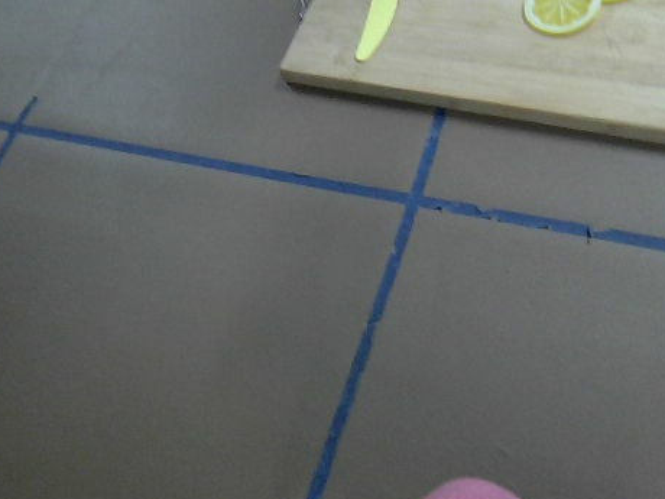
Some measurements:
The camera's distance to the surface at 135,408 comes out to 48.7 cm.
In this photo, of the surface at 156,38 and the surface at 15,450, the one closer to the camera is the surface at 15,450.
Between the surface at 151,68 and the surface at 367,360, the one lying at greater depth is the surface at 151,68.
Along the camera's viewing axis, the surface at 305,330 is 48.5 cm out.
Judging by eye, the surface at 146,230 is 55.7 cm from the camera.
The surface at 15,450 and the surface at 151,68 are 36.3 cm apart.
The surface at 367,360 lies at a distance from the surface at 305,330 of about 5.2 cm.
